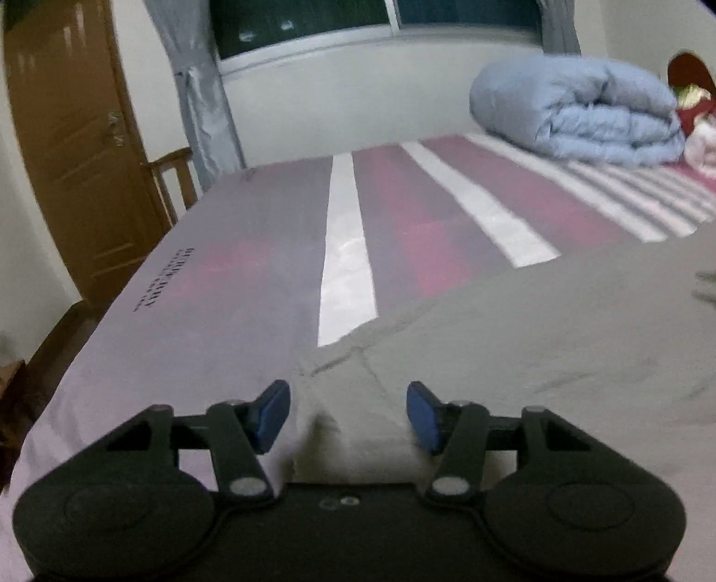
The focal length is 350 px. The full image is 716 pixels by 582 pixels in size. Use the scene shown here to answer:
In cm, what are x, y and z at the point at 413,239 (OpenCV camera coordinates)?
(6.6, -6.2, 40.5)

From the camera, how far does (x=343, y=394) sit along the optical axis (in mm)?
218

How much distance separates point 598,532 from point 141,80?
178.2 centimetres

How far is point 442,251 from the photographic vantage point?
0.369 meters

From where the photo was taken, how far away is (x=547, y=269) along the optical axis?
0.303m

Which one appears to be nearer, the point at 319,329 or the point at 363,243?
the point at 319,329

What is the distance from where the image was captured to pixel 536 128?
0.617m

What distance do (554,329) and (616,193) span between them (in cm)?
40.0

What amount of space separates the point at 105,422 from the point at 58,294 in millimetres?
1954

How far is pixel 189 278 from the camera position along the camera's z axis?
42.3 cm

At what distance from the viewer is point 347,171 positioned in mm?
761

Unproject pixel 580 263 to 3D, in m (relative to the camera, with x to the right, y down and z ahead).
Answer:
(0.229, -0.032, 0.300)

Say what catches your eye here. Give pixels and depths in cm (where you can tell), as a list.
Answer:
- grey pants (543,326): 24.4 cm
- brown door (68,131)
- folded light blue quilt (580,114): 57.8 cm
- tied grey curtain (197,100): 113.0 cm
- bed (220,280): 40.2 cm

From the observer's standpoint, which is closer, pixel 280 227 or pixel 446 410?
pixel 446 410

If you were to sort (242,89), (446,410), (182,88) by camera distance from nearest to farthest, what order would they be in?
(446,410)
(182,88)
(242,89)

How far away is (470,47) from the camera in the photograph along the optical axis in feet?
4.022

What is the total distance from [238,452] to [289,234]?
1.435ft

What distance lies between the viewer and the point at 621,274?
0.889ft
